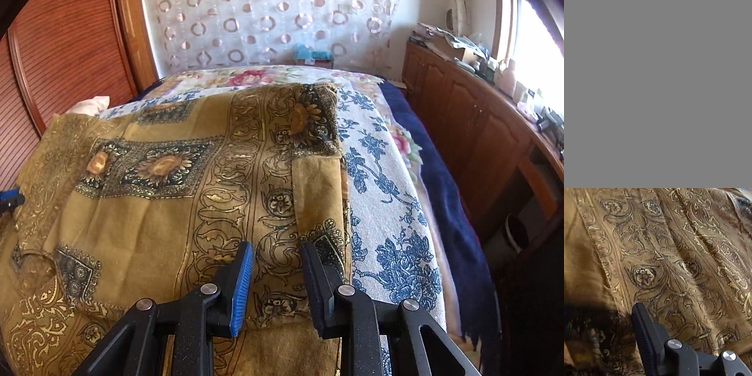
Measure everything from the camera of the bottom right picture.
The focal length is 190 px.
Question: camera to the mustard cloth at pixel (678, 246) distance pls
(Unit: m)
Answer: 0.174

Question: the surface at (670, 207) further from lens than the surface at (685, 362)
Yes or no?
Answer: yes

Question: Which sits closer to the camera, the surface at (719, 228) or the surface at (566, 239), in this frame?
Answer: surface at (566, 239)

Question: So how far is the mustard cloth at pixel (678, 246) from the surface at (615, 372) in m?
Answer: 0.121

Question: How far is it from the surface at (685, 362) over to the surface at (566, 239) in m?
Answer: 0.108

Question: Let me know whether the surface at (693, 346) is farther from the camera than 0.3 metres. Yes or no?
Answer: no

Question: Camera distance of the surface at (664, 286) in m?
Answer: 0.144

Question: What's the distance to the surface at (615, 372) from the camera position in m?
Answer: 0.100

